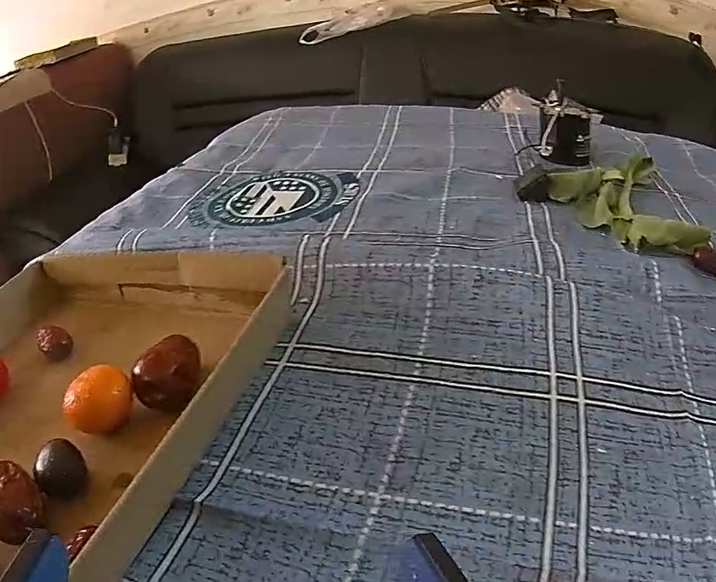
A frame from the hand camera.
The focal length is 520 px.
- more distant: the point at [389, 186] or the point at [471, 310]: the point at [389, 186]
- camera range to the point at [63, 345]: 10.8 inches
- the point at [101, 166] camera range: 58.8 inches
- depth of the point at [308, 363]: 10.7 inches
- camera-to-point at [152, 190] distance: 20.0 inches
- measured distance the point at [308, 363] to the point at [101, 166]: 59.5 inches
